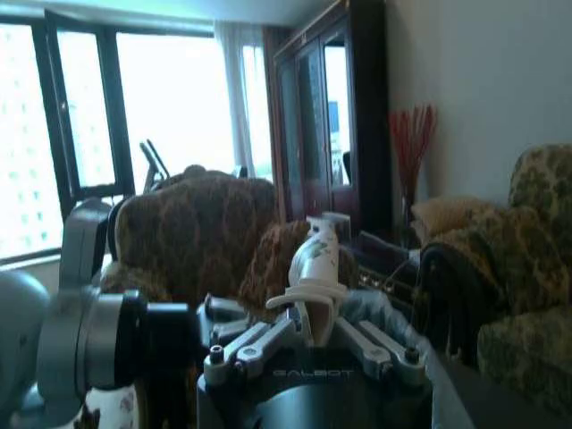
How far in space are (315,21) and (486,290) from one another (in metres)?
2.501

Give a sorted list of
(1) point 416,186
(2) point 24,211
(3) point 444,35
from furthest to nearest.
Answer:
(2) point 24,211 > (1) point 416,186 > (3) point 444,35

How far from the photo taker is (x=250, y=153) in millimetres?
4063

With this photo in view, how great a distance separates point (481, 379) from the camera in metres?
0.880

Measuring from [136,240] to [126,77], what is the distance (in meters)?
2.479

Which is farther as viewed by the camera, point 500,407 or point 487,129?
point 487,129

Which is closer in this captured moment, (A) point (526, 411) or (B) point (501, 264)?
(A) point (526, 411)

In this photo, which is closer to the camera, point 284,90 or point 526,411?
point 526,411

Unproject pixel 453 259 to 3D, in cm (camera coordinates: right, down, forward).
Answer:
(79.4, 15.2, 139.3)

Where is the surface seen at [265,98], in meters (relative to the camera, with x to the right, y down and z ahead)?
(-0.317, -1.250, 4.086)

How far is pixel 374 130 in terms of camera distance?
2736 millimetres

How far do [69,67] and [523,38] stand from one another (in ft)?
13.364

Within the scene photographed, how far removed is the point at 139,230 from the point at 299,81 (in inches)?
97.85

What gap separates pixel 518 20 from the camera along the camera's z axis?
1.832m

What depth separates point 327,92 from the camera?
3.019 meters

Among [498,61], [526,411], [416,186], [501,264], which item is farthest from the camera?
[416,186]

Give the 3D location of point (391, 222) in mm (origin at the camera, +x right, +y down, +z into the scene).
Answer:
(1031, 40, 2902)

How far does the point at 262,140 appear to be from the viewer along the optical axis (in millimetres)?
4114

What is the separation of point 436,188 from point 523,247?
46.19 inches

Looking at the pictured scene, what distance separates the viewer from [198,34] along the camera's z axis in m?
3.734

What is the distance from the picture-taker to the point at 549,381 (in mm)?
1038

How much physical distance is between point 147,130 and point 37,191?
120.7 centimetres

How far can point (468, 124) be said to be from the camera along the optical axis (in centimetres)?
216.3
